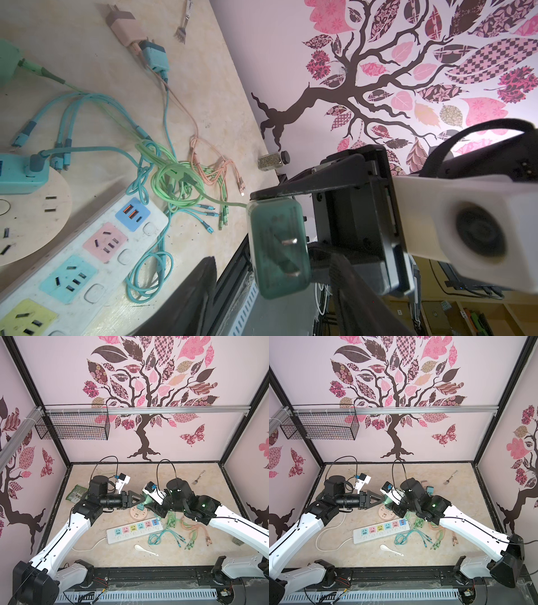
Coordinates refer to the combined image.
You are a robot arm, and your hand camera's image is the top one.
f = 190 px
**Which side would I find the white power strip at column 73, row 262 on relative to my fingers, left or right?**
Left

**If the gripper moves 6 centimeters in the direction it points, is it still short of the white power strip at column 73, row 262, or not? (yes/no)**
Yes

